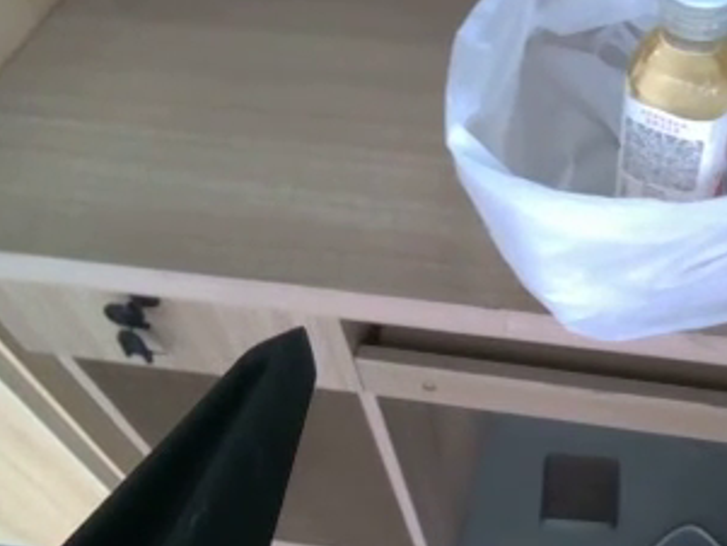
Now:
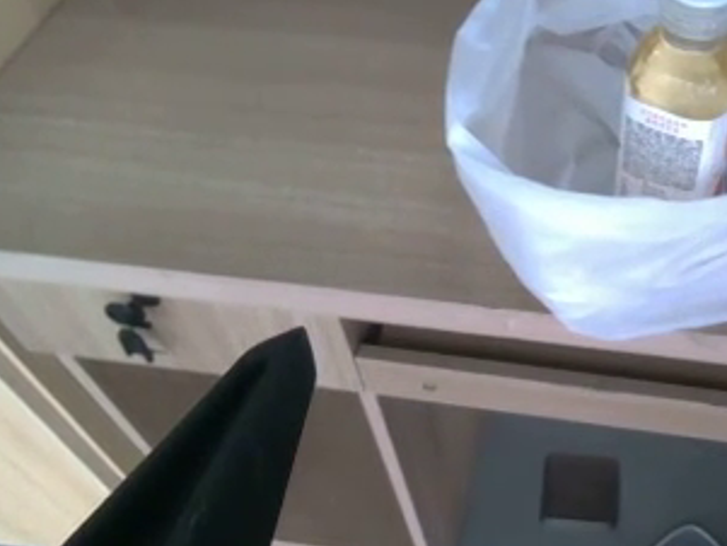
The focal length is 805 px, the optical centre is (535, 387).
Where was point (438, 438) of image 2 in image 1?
[438, 439]
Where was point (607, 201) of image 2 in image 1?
[607, 202]
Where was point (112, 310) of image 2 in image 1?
[111, 311]
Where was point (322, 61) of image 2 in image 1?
[321, 61]
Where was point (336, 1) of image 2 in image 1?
[336, 1]
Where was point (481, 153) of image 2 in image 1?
[481, 154]
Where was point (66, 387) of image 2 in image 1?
[65, 388]
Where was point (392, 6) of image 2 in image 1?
[392, 6]
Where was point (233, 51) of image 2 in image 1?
[232, 52]
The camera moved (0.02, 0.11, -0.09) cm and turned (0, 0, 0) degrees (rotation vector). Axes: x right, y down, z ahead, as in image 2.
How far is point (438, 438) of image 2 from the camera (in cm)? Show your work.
Match in image 1: (438, 439)
Lens distortion: small
With the camera's turn undone = (438, 439) rotated by (0, 0, 0) degrees = (438, 439)
Disparity in y = 439 − 438 = 1 px, too small to triangulate
Estimated depth ≈ 93.8 cm
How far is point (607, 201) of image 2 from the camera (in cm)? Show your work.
Match in image 1: (607, 202)
Lens distortion: small
With the camera's turn undone = (607, 202) rotated by (0, 0, 0) degrees = (607, 202)
Disparity in y = 202 − 201 = 1 px, too small to triangulate
Estimated depth ≈ 39.6 cm
